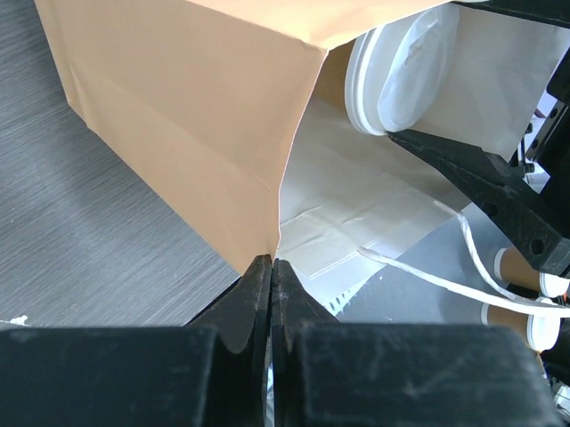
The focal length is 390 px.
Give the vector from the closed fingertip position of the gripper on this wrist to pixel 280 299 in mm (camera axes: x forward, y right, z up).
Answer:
(-53, 5, -3)

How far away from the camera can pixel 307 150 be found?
268 mm

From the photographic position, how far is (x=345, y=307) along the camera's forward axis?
0.51m

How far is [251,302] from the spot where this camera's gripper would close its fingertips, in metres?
0.06

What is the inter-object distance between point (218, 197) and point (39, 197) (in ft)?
0.71

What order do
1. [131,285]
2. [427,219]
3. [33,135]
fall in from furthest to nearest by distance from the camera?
[131,285]
[33,135]
[427,219]

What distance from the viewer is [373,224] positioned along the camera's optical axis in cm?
22.3

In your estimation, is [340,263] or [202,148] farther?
[340,263]

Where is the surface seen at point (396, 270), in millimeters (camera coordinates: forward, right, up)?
(568, 164, -84)

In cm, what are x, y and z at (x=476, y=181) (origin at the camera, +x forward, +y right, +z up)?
(21.5, 10.6, 1.8)

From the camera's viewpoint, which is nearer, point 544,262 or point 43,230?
point 544,262

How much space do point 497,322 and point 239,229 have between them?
2.317ft

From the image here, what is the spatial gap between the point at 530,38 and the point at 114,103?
0.23 metres

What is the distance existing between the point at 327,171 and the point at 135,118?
0.402 feet

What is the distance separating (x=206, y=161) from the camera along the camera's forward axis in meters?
0.16

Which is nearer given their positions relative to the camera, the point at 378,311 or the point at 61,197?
the point at 61,197

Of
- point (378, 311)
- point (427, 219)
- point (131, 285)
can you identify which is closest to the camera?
point (427, 219)

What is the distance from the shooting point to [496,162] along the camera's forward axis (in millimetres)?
230

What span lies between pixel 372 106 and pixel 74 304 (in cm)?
28.4

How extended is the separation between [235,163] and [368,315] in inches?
17.48

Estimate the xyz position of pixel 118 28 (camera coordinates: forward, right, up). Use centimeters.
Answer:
(17.0, -7.4, 8.3)

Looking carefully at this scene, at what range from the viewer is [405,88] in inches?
9.07

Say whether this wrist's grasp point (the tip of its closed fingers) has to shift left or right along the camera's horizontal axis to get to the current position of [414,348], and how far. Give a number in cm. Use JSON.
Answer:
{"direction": "right", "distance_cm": 1.7}

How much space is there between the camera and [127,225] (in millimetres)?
342

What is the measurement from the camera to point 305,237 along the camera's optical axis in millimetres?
211

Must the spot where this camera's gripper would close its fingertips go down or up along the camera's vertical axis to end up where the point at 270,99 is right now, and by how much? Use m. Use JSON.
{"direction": "up", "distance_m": 0.054}

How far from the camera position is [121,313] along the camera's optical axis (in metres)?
0.34
